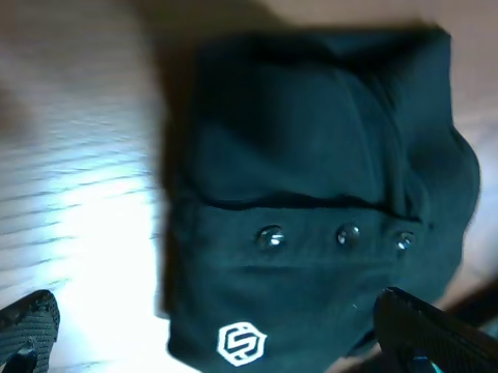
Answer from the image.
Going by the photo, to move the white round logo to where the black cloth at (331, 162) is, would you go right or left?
Right.

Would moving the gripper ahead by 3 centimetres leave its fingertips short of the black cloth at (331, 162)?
Yes.

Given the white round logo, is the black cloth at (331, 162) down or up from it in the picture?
Up.

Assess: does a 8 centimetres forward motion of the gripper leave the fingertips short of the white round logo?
No.

